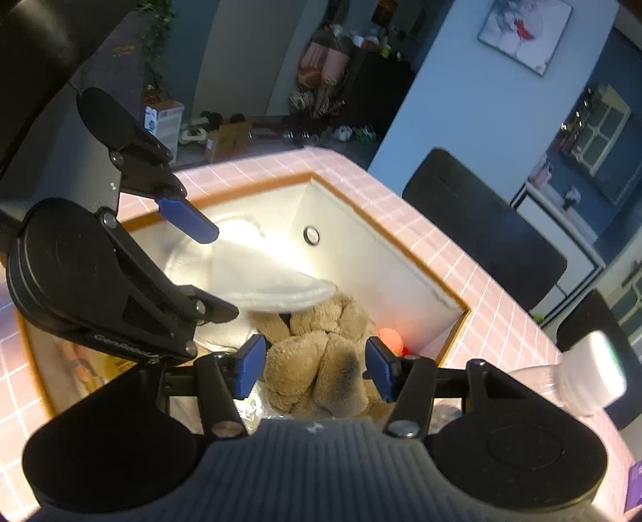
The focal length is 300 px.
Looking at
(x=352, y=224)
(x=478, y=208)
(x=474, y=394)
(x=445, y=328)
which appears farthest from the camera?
(x=478, y=208)

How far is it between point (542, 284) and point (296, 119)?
2435mm

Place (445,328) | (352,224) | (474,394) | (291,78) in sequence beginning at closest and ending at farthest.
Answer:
1. (474,394)
2. (445,328)
3. (352,224)
4. (291,78)

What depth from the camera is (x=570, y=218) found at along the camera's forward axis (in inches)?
59.79

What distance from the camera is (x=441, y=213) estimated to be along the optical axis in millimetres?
593

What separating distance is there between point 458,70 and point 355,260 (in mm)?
1671

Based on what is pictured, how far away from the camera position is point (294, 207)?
1.043 ft

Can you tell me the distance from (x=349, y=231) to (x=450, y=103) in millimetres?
1631

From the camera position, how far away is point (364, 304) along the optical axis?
12.00 inches

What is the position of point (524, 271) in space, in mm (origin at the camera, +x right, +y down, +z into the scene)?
(426, 2, 524)

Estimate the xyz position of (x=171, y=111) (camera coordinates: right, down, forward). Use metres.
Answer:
(-0.811, -0.864, 1.321)

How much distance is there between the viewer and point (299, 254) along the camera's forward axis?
34.4cm

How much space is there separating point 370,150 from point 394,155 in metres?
1.063

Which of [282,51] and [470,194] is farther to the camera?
[282,51]

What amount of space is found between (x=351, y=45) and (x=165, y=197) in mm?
2832

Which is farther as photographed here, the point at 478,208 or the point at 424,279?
the point at 478,208

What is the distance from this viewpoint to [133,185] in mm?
135

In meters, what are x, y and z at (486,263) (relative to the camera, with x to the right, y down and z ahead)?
(0.345, -0.014, 0.561)

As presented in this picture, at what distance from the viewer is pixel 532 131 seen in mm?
1184

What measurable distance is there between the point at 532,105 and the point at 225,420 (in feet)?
5.882

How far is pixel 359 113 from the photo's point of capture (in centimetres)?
270.3

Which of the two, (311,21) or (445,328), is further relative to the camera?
(311,21)

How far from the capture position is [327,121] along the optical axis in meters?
2.567
